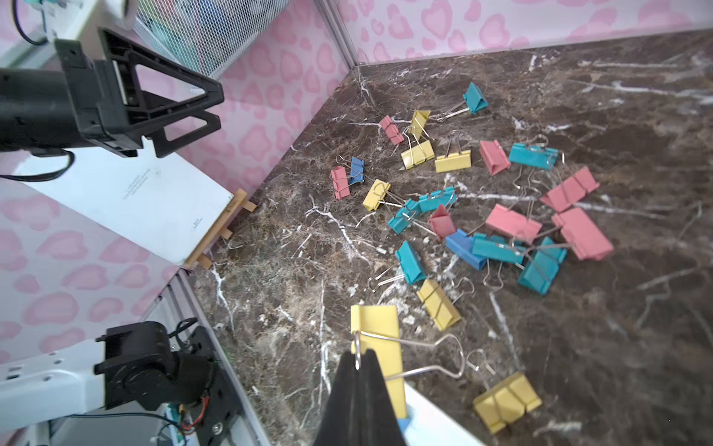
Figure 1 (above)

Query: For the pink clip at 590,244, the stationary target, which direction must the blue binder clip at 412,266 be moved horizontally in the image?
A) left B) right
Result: B)
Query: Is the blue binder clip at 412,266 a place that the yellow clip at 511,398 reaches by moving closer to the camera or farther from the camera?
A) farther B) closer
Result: A)
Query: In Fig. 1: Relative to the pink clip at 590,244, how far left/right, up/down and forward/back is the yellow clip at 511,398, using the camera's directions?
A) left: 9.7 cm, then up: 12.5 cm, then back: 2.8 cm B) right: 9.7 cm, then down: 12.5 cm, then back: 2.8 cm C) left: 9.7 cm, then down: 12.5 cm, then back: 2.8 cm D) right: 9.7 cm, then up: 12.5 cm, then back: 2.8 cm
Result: C)
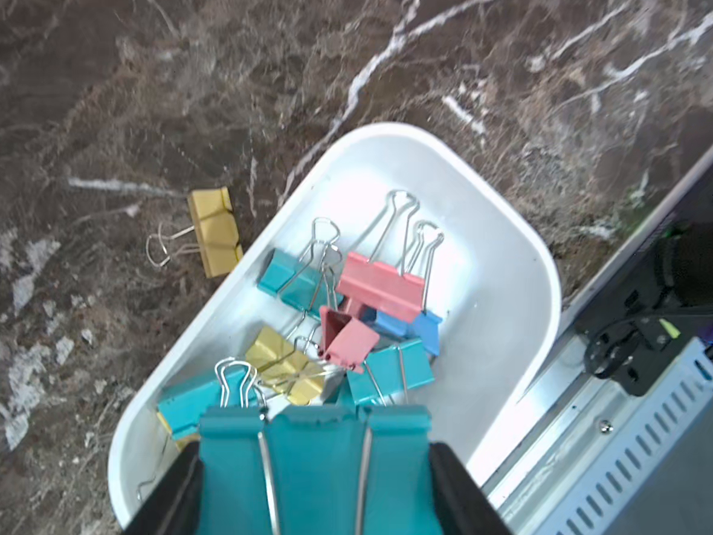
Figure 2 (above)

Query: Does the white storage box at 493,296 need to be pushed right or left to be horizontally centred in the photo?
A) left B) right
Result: A)
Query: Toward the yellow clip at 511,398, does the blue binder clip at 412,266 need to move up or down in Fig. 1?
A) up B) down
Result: B)
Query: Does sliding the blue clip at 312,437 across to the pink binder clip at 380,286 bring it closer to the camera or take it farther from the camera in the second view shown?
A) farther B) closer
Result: A)
